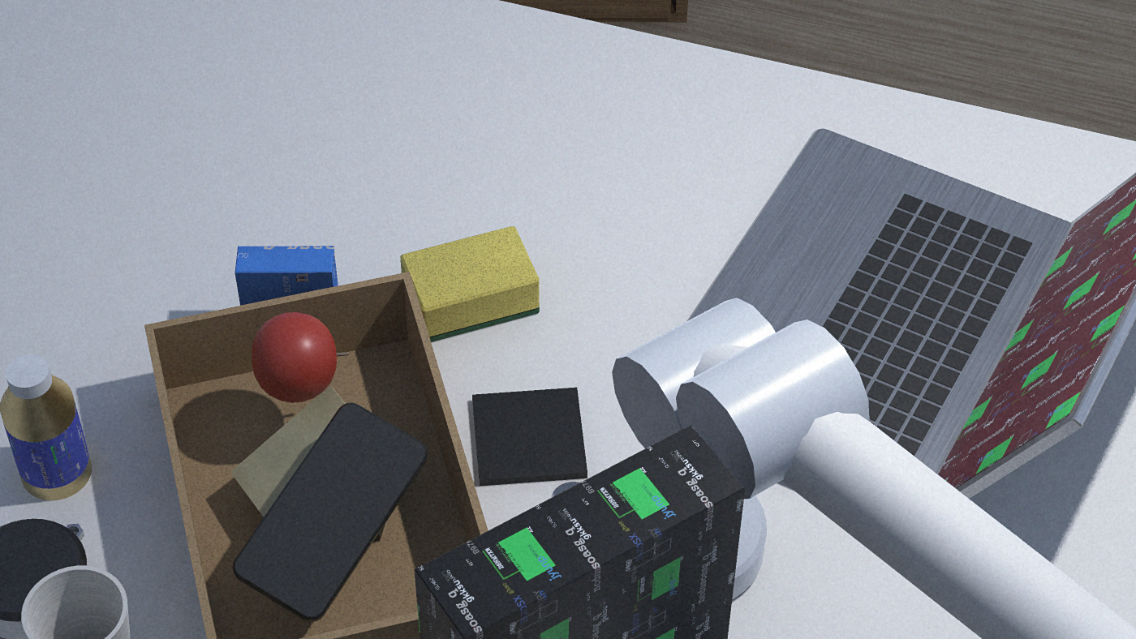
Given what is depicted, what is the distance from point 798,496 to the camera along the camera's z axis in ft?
5.374

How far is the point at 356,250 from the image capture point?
1.789 meters

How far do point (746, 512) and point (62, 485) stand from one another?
0.496m

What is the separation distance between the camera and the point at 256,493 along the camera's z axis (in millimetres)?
1592

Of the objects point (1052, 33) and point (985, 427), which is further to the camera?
point (1052, 33)

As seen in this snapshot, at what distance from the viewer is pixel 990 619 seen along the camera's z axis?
1337 millimetres

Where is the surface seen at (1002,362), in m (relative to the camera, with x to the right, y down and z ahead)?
(0.328, 0.032, 1.685)

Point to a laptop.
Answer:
(944, 300)

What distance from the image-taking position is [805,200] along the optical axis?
1811 millimetres

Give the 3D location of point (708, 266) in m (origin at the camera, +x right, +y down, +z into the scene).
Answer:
(0.112, -0.042, 1.781)

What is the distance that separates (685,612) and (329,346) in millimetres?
378

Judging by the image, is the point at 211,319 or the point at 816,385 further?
the point at 211,319

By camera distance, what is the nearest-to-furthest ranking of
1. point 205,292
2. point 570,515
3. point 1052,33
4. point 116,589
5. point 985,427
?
1. point 570,515
2. point 116,589
3. point 985,427
4. point 205,292
5. point 1052,33

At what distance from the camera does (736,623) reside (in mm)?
1568

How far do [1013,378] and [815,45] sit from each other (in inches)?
63.82

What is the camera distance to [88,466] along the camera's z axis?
1637 millimetres

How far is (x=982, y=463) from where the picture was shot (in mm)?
1545

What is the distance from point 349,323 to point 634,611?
1.510 ft

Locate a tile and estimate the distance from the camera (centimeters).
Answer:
(529, 436), 166.2 centimeters
